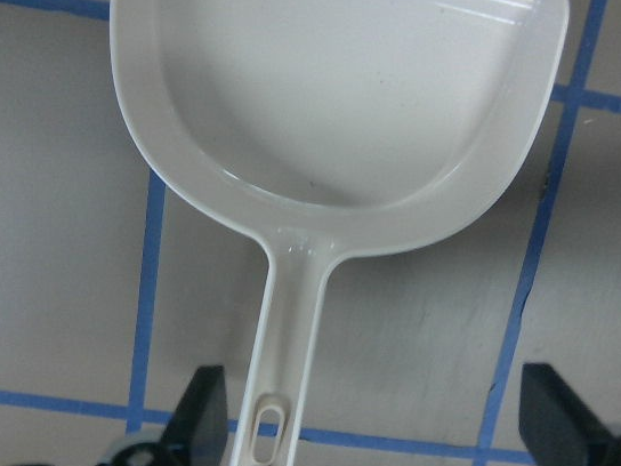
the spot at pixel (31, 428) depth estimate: 35 centimeters.
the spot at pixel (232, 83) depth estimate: 31 centimeters.
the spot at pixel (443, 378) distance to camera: 35 centimeters.
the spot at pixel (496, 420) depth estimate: 36 centimeters.
